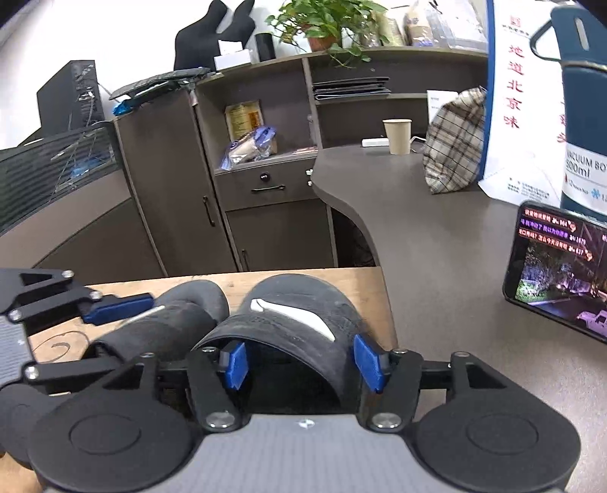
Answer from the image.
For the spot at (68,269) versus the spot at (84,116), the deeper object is the spot at (84,116).
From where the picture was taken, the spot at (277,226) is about 1077 millimetres away.
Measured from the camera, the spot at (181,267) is 1240 millimetres away.
